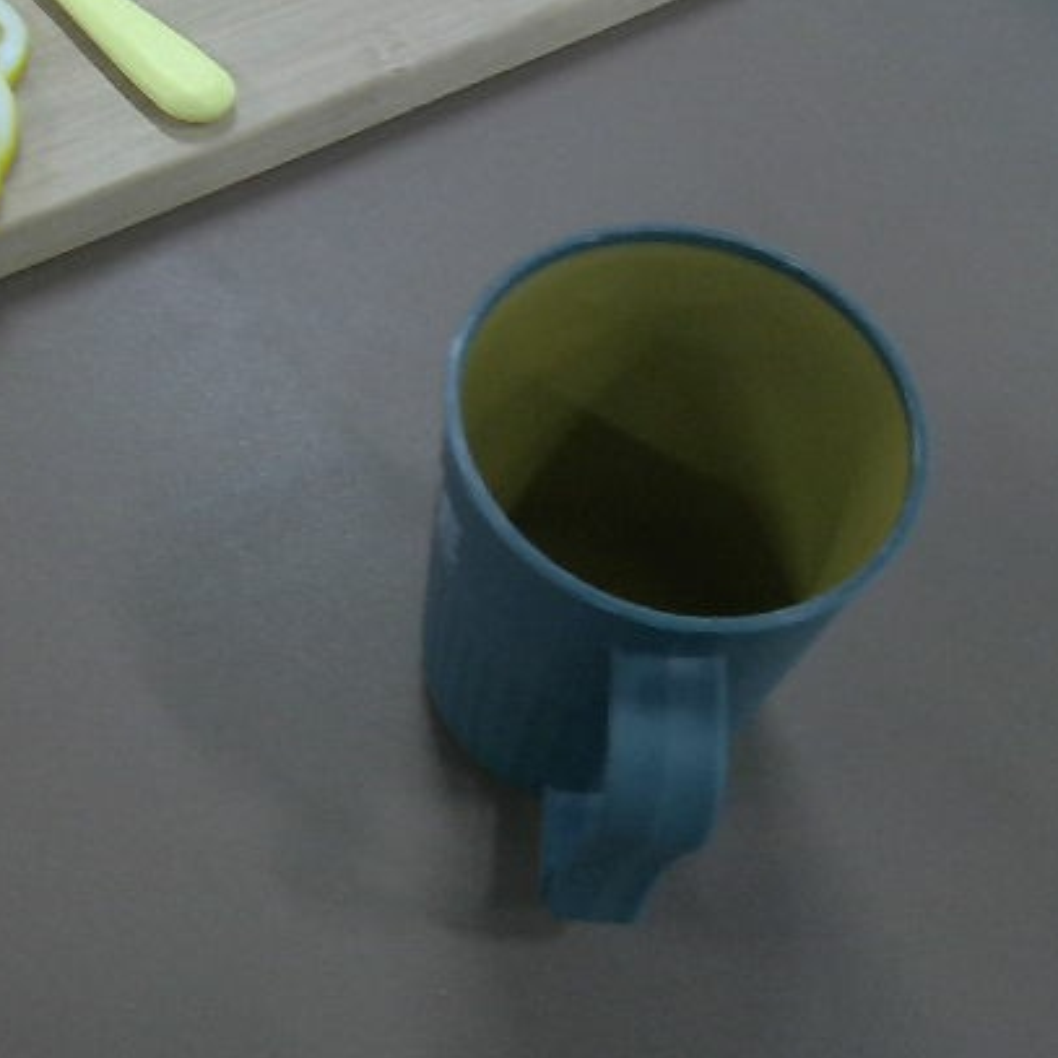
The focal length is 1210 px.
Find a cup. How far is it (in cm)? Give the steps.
Position in the image: (684, 453)
Opposite edges: (470, 754), (795, 264)
Size in pixels = √((795 − 470)² + (754 − 264)²) = 588 px
True size ≈ 11.7 cm
Distance from the camera = focal length × true size / size in pixels = 1210 × 11.7 / 588 = 24.1 cm
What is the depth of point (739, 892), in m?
0.256
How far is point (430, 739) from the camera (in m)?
0.265
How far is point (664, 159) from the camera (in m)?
0.371
